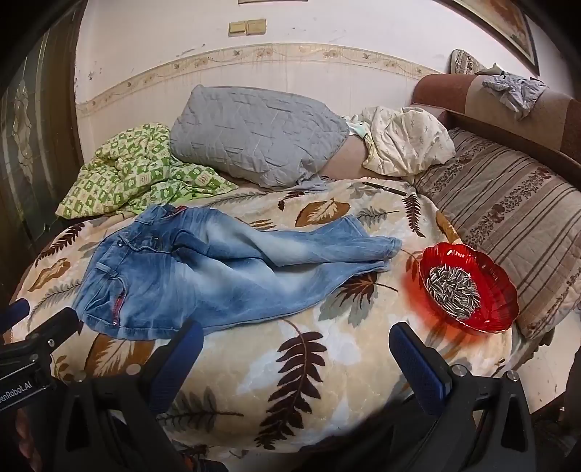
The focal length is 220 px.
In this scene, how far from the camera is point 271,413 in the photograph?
198 mm

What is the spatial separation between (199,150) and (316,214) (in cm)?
43.9

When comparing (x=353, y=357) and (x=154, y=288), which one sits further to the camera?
(x=154, y=288)

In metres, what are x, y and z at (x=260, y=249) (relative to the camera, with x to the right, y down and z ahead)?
(-0.052, -0.007, 0.343)

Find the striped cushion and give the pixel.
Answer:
[508,218]

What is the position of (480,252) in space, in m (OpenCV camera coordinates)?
(0.369, -0.003, 0.327)

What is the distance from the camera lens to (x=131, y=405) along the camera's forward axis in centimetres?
4.5

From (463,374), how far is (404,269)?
336 mm

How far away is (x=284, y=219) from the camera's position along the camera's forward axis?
516 millimetres

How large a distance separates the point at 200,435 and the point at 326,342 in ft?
0.630

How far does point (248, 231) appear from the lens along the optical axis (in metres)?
0.357

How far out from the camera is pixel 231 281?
30.0 cm

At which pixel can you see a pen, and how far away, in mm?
[385,188], 670 mm

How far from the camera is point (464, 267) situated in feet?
1.128

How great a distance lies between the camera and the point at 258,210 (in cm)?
52.8

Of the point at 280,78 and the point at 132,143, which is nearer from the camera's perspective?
the point at 132,143

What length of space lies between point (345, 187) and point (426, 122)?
0.404m

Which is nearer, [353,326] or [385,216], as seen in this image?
[353,326]

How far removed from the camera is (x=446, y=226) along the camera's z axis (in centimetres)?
41.7
